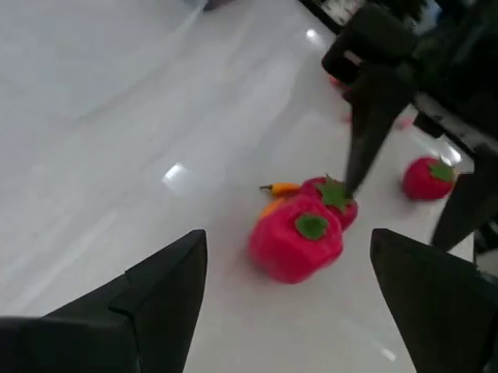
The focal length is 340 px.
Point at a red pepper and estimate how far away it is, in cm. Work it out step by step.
Location: (296, 241)
Endpoints: (260, 267), (334, 214)
Size in pixels = √((334 − 260)² + (267 − 214)²) = 91 px
Real size ≈ 8.1 cm
Distance from the camera = focal length × real size ÷ size in pixels = 340 × 8.1 ÷ 91 = 30.3 cm
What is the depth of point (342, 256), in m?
0.395
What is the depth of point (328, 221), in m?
0.301
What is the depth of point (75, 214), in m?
0.273
